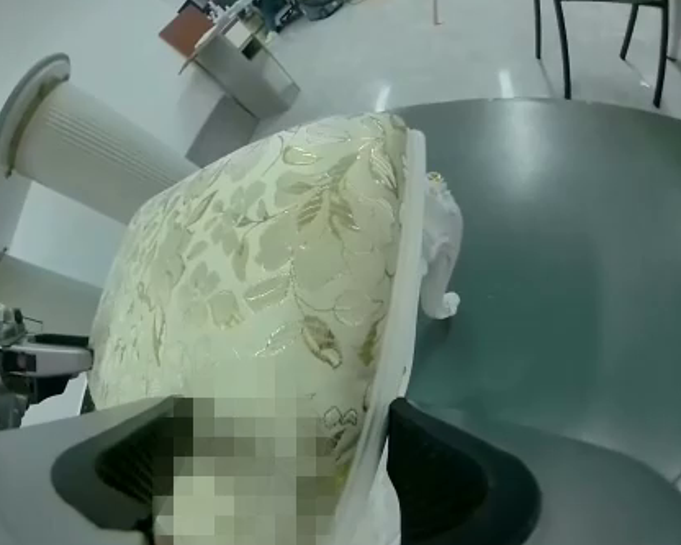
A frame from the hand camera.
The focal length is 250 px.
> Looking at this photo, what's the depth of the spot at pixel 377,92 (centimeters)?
about 127.0 centimeters
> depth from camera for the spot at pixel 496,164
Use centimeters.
about 50.0 centimeters
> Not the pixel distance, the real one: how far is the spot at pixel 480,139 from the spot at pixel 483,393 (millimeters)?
about 532 millimeters
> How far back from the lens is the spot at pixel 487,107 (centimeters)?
about 55.6 centimeters
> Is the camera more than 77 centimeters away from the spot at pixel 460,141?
nope
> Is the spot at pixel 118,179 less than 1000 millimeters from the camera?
yep
